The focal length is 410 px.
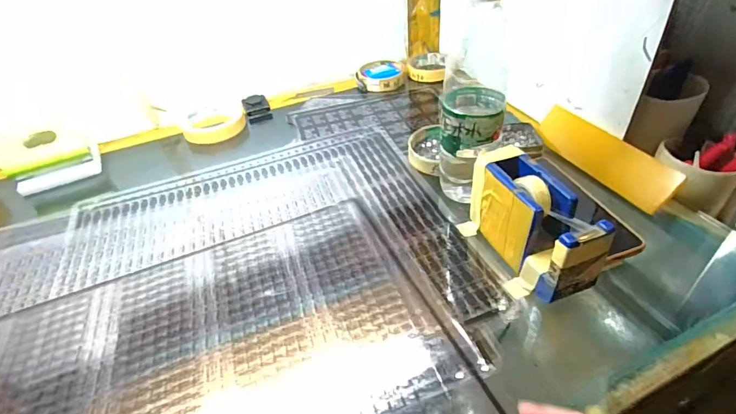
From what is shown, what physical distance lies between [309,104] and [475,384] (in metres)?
0.527

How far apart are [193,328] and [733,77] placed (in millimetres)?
622

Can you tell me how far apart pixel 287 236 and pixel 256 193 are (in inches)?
3.82

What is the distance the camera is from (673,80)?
1.705 ft

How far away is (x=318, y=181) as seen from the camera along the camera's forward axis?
0.520 metres

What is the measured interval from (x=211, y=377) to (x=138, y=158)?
45.7 centimetres

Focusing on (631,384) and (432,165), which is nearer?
(631,384)

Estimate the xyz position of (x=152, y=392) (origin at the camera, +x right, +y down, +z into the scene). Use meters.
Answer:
(-0.167, 0.145, 0.319)

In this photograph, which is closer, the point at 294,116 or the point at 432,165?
the point at 432,165

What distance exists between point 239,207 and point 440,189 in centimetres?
24.0

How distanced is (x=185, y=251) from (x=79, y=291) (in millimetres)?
102

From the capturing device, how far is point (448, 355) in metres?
0.320

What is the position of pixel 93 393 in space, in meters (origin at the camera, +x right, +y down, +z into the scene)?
(-0.215, 0.147, 0.324)

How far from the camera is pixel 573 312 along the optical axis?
51.0 cm

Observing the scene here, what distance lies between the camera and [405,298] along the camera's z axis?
14.43 inches

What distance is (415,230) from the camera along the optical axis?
17.19 inches

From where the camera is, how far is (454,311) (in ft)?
1.151

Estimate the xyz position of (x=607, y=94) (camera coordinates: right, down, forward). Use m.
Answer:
(0.278, -0.130, 0.474)

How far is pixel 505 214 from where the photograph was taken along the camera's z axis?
1.215ft

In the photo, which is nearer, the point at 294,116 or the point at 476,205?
the point at 476,205

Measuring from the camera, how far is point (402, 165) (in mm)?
531

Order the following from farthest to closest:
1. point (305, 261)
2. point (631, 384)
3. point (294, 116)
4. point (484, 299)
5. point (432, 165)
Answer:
point (294, 116)
point (432, 165)
point (305, 261)
point (484, 299)
point (631, 384)

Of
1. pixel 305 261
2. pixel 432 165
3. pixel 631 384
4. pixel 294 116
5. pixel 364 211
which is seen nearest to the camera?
pixel 631 384
